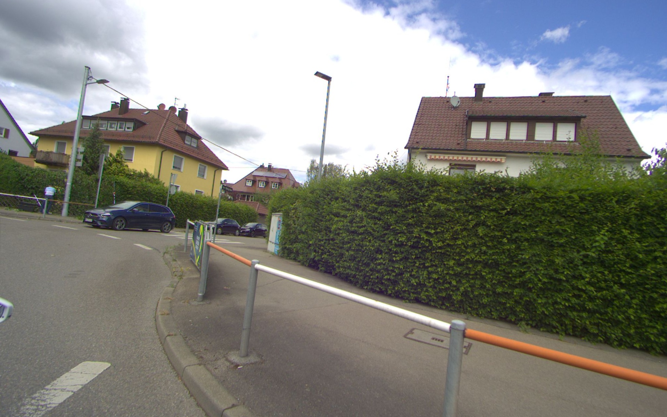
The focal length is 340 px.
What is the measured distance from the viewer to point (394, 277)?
6.89 m

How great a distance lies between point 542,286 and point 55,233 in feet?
49.7

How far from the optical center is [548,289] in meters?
5.78

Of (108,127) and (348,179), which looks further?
(108,127)

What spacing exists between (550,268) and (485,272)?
1.01 metres

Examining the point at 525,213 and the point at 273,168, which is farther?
the point at 273,168

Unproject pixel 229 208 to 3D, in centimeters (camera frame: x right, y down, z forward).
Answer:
(-1013, -83, 3274)

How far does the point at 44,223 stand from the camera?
52.5ft

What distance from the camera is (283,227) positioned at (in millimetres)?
13008

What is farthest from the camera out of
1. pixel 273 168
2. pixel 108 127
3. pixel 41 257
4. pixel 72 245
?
pixel 273 168

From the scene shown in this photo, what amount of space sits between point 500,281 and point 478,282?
13.9 inches

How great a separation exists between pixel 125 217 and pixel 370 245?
570 inches

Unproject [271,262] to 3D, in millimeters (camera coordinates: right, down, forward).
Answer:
(-1946, 1316, 10444)

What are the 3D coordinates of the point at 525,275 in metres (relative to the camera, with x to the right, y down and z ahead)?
(3.27, 0.96, 5.88)

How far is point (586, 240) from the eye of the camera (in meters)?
5.51

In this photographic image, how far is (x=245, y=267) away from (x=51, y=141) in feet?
122

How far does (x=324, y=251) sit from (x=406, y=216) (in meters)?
2.90

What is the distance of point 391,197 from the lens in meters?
6.93

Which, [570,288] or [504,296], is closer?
[570,288]

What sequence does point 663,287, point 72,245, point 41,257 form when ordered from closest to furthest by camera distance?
1. point 663,287
2. point 41,257
3. point 72,245

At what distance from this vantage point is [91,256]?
8.53m

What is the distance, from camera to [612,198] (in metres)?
5.44

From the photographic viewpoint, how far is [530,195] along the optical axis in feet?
19.9
